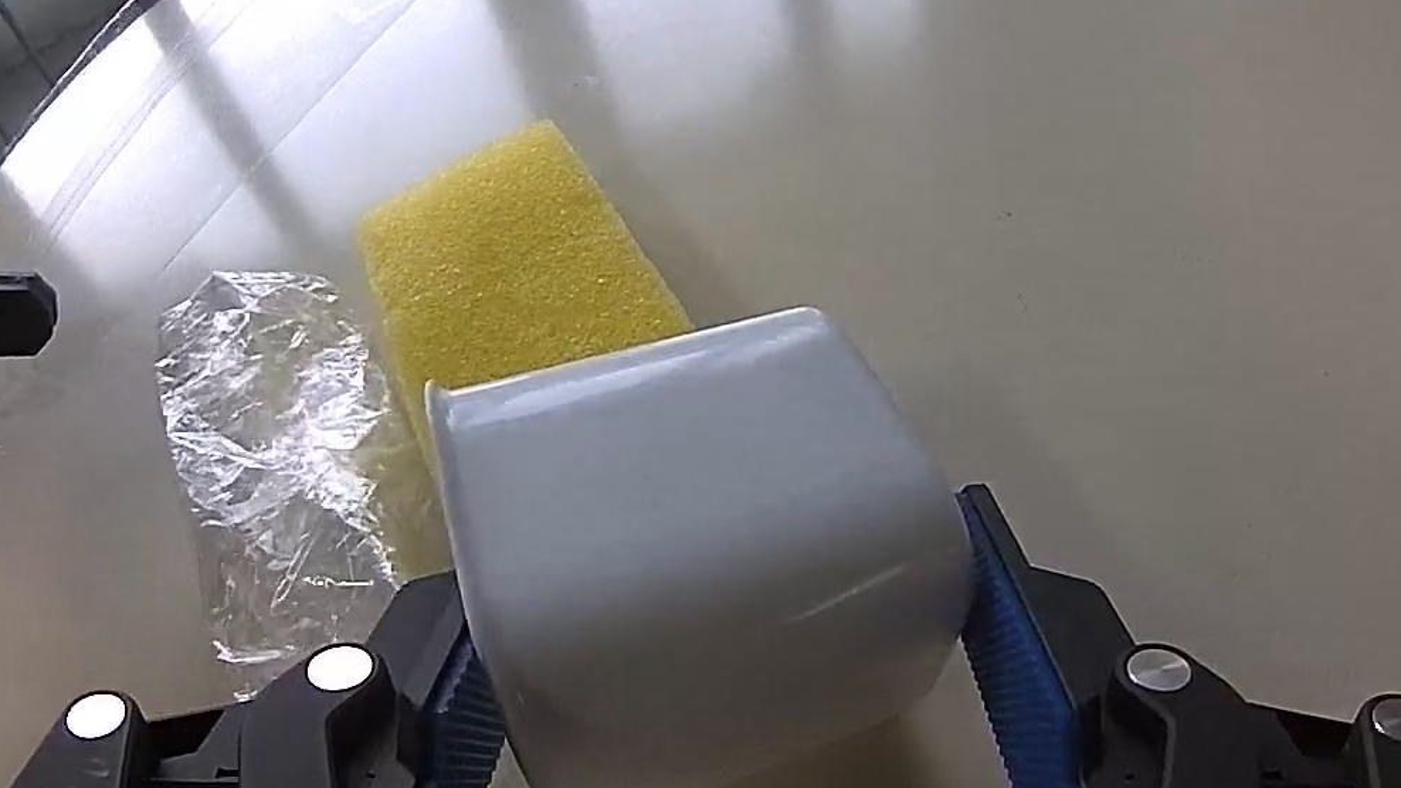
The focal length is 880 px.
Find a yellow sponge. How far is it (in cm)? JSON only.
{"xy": [506, 268], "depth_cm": 17.5}
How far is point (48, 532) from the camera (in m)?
0.181
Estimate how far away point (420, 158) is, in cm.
25.4
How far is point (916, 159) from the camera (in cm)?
21.8
